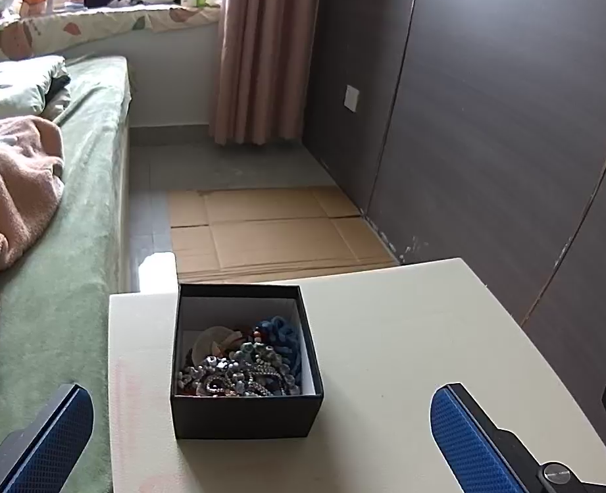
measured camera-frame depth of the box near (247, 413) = 255 millimetres
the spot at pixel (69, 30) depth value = 1275 millimetres
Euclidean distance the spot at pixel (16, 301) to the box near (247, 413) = 275 millimetres
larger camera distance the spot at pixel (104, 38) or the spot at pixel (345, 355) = The spot at pixel (104, 38)
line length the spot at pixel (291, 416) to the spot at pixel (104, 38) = 1666 millimetres
